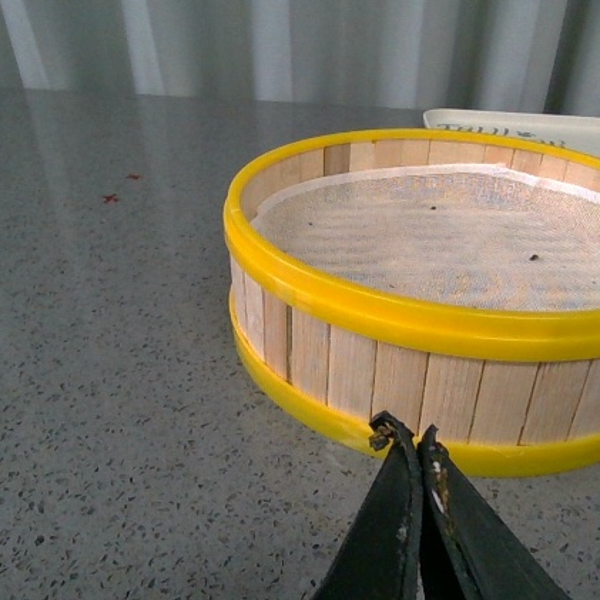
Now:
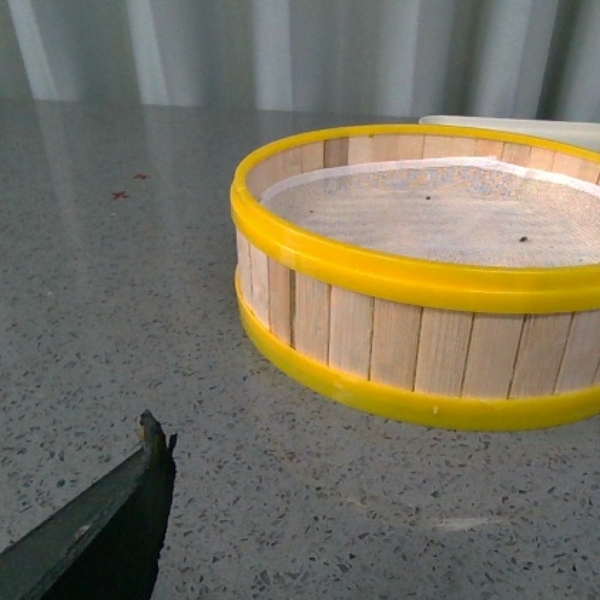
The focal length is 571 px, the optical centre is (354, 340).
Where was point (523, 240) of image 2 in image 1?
[534, 258]
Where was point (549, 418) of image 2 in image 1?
[562, 463]
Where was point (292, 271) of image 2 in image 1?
[289, 306]
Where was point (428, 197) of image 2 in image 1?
[433, 207]
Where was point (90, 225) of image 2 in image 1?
[79, 234]
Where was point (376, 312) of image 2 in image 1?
[379, 355]
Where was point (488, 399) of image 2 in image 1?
[497, 446]
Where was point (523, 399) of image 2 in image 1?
[535, 445]
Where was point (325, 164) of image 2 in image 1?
[325, 172]
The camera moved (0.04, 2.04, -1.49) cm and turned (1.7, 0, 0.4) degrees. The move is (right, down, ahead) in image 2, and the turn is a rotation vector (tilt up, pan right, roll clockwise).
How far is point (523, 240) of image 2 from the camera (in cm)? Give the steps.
Match in image 1: (534, 258)
Lens distortion: small
Without the rotation = (534, 258) rotated by (-1.7, 0, -0.4) degrees = (533, 274)
Shift in y = 274 - 240 = 34 px
Pixels from centre = 274 - 340 = -66 px
Depth = (focal length * move down - pixels from centre * move ahead) / shift = (571 * 2.04 - (-66) * (-1.49)) / 34 = (1164.84 - 98.34) / 34 = 1066.5 / 34 = 31.4 cm
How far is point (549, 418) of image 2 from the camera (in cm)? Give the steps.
Match in image 1: (562, 463)
Lens distortion: small
Without the rotation = (562, 463) rotated by (-1.7, 0, -0.4) degrees = (564, 479)
Shift in y = 479 - 418 = 61 px
Pixels from centre = 479 - 340 = 139 px
Depth = (focal length * move down - pixels from centre * move ahead) / shift = (571 * 2.04 - 139 * (-1.49)) / 61 = (1164.84 - (-207.11)) / 61 = 1371.95 / 61 = 22.5 cm
